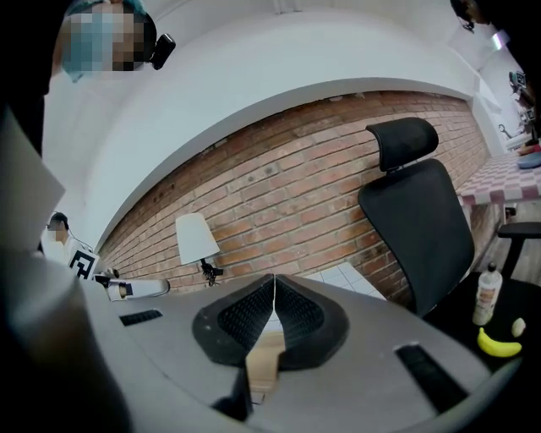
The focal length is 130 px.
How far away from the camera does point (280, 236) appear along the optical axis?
1.671ft

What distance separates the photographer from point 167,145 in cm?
46.1

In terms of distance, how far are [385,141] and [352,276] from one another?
16.41 inches

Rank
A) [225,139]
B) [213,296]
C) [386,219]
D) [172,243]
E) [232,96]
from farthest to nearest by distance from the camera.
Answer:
[172,243] > [225,139] > [232,96] > [386,219] > [213,296]

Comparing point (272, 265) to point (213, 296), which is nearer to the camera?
point (213, 296)

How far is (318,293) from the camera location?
2.58 inches

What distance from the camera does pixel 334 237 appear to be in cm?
47.2

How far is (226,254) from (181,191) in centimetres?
42.4

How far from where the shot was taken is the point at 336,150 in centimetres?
47.5

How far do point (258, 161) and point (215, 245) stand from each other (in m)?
0.39

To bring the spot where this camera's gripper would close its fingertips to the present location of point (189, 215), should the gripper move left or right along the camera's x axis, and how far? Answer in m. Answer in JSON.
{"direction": "left", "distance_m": 0.309}

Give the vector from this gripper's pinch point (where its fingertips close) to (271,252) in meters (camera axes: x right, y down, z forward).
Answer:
(-0.001, 0.107, 0.408)

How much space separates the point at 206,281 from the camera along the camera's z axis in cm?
56.8

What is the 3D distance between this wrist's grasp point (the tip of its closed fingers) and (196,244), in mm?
411

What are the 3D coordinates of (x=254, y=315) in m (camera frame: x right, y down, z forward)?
(-0.013, 0.068, 0.072)

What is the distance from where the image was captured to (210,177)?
57.0 cm

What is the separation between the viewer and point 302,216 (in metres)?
0.50

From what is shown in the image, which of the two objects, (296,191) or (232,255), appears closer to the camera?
(296,191)

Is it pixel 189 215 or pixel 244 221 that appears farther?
pixel 244 221

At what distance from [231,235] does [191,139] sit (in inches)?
17.62

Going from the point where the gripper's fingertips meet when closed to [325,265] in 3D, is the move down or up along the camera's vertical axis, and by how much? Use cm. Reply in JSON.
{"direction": "down", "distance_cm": 15.8}

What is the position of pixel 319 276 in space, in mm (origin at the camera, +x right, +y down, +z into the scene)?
(163, 227, 417)

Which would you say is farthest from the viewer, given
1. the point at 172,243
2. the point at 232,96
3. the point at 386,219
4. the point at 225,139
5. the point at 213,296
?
the point at 172,243

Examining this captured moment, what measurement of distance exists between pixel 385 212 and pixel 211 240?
60.9 centimetres

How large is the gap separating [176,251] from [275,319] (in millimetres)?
646

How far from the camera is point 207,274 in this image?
45.2 cm

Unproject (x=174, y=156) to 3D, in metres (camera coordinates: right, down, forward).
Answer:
(-0.456, -0.266, 0.474)
